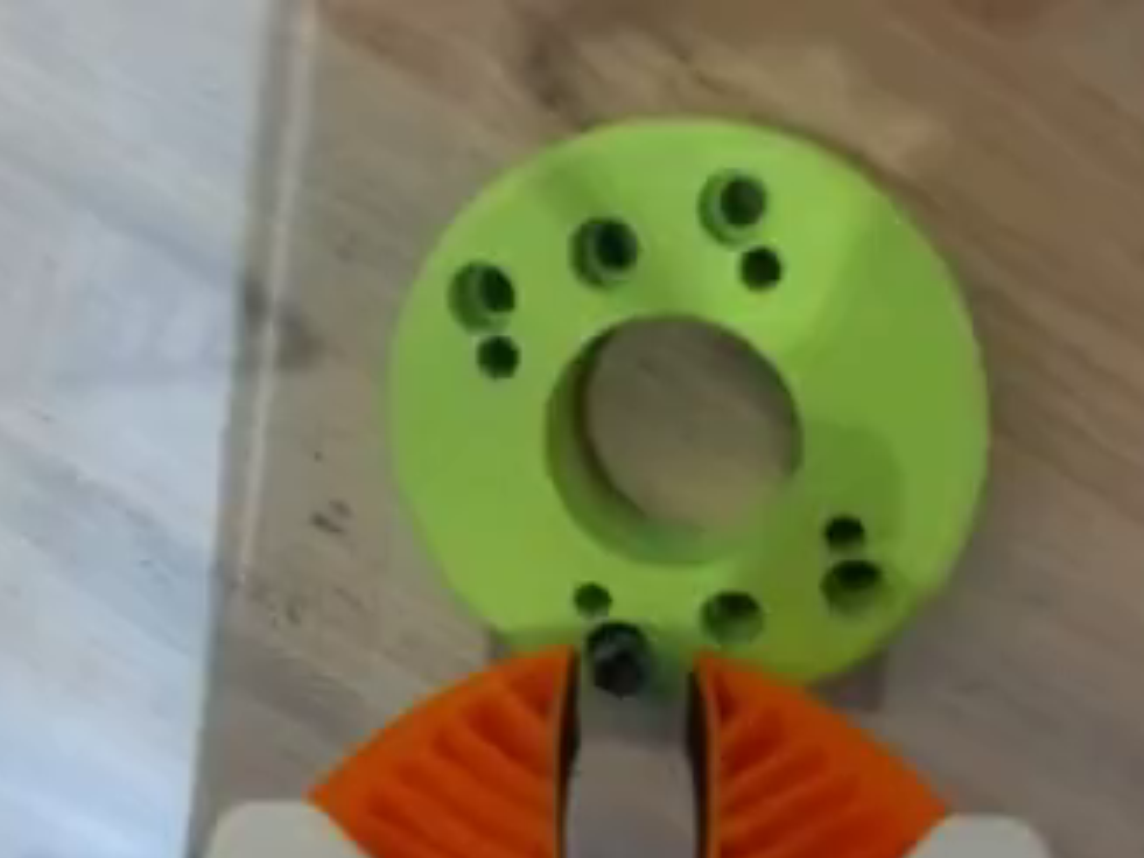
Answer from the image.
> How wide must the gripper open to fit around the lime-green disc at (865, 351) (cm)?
9 cm
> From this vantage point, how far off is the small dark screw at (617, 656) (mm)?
200 mm
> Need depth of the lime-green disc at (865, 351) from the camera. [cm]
19 cm
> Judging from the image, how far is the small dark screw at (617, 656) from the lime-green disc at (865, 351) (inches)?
2 in
